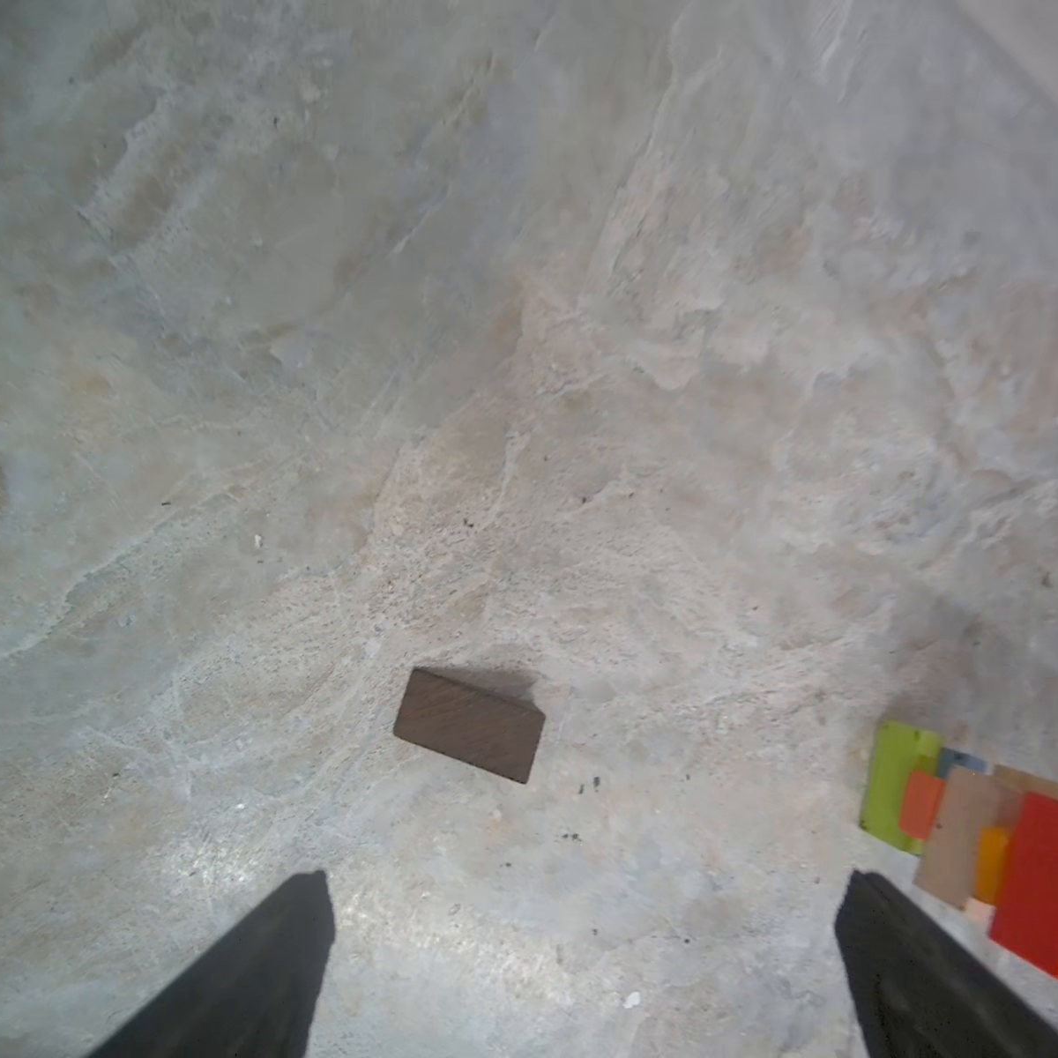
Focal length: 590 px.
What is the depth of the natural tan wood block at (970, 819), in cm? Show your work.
Physical size ≈ 5.8 cm
Endpoints: (933, 895), (992, 777)
Size in the image = √((992 - 933)² + (895 - 777)²) = 132 px
Distance = focal length · physical size / size in the image = 590 · 5.8 / 132 = 25.9 cm
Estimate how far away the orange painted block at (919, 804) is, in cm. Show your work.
Physical size ≈ 3.1 cm
Endpoints: (910, 835), (929, 774)
Size in the image = √((929 - 910)² + (835 - 774)²) = 64 px
Distance = focal length · physical size / size in the image = 590 · 3.1 / 64 = 28.6 cm
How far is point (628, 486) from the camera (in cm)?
30.4
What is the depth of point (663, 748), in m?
0.305
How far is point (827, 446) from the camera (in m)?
0.341
